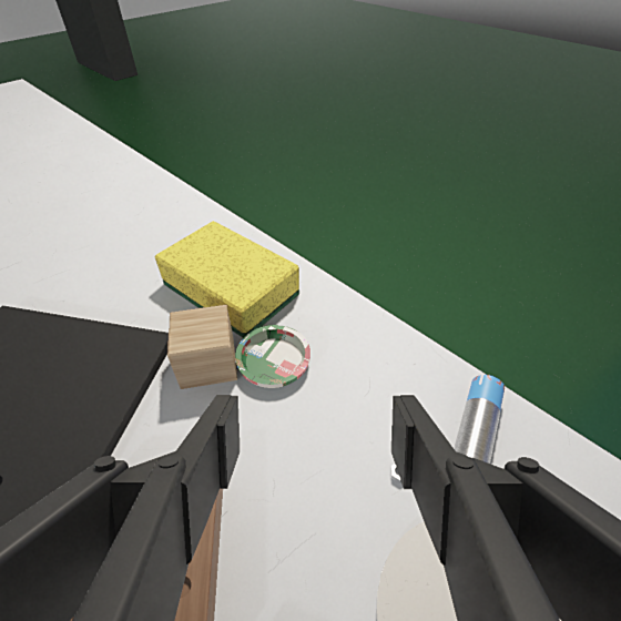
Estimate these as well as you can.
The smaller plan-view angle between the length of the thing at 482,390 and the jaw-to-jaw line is 64°.
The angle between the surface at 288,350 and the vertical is 90°.
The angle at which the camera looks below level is 46°.
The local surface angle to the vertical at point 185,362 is 0°.
